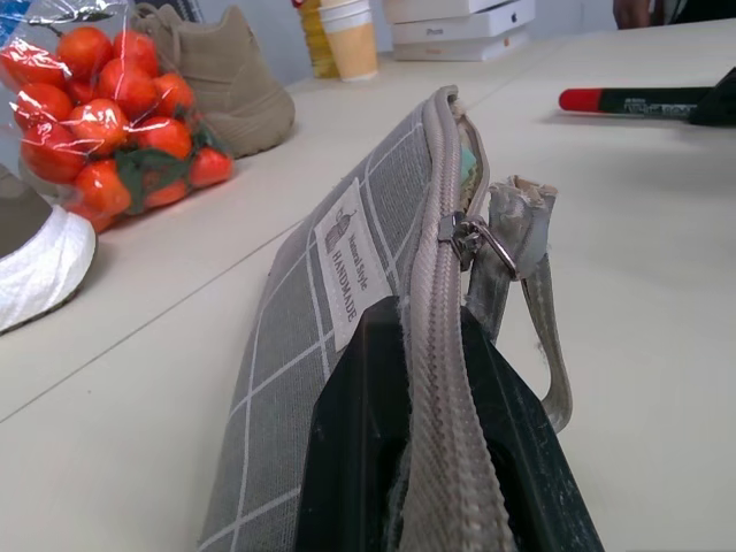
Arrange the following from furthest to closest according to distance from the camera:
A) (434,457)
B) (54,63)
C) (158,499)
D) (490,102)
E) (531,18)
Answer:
(531,18) > (490,102) > (54,63) > (158,499) > (434,457)

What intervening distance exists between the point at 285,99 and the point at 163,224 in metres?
0.194

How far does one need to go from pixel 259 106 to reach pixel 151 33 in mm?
104

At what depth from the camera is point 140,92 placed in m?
0.341

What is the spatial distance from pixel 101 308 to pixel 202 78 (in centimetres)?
23.5

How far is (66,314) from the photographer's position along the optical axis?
27.2 cm

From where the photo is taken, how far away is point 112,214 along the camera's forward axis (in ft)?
1.131

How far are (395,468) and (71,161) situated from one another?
0.354 meters

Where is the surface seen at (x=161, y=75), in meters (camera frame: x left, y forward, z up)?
(0.168, 0.365, 0.166)

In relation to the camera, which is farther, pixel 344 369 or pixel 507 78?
pixel 507 78

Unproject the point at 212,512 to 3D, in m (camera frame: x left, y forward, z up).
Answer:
(0.046, 0.133, -0.070)

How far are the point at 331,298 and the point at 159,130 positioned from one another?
0.283 metres

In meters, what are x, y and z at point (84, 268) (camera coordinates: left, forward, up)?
(0.181, 0.287, 0.006)

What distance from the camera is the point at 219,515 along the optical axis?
0.130m

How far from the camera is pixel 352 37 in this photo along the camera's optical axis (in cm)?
59.2

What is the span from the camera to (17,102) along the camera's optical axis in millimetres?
320

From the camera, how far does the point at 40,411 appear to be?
202mm

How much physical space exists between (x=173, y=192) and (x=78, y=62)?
0.372 ft

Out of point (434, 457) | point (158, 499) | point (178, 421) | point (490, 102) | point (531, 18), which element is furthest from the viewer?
point (531, 18)

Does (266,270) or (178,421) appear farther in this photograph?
(266,270)

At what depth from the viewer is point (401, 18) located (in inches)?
24.38

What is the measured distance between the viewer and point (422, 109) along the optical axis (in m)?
0.145

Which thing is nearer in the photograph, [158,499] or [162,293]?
[158,499]
